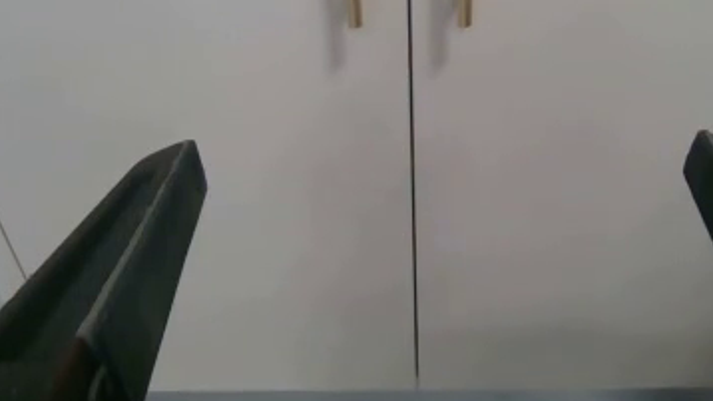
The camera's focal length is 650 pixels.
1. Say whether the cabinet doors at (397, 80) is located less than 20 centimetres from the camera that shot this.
No
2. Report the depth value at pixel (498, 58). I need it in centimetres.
Roughly 47.7 centimetres from the viewpoint.
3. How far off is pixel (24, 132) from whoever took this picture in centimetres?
54.8 centimetres, roughly.
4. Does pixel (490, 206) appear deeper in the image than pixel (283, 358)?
No
